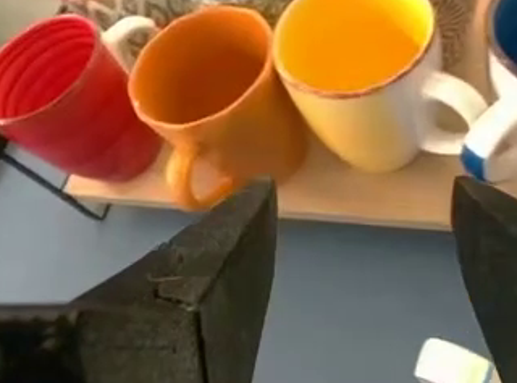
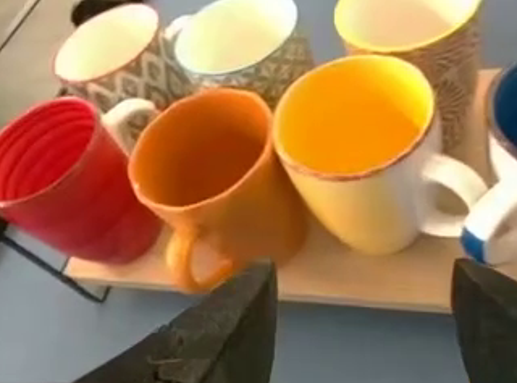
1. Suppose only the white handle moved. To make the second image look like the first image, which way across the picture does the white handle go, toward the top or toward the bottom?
toward the top
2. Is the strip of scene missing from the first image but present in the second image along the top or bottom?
top
